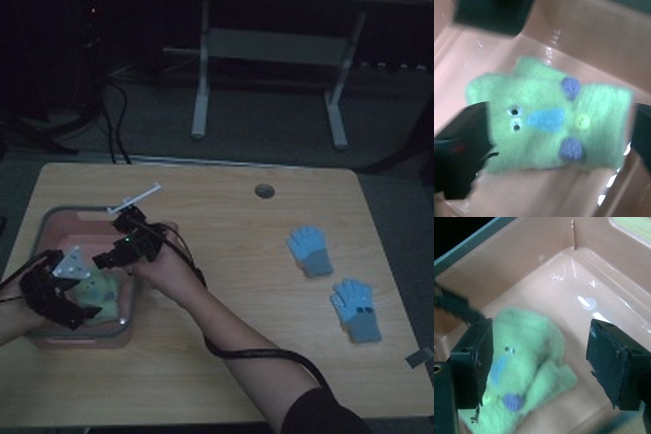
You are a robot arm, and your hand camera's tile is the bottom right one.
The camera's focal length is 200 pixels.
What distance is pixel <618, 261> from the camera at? around 224 millimetres
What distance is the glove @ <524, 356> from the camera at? around 160 millimetres
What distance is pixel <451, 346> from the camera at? around 237 millimetres
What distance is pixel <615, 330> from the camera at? around 86 millimetres
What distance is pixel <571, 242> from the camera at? around 253 millimetres
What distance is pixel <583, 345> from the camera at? around 206 millimetres
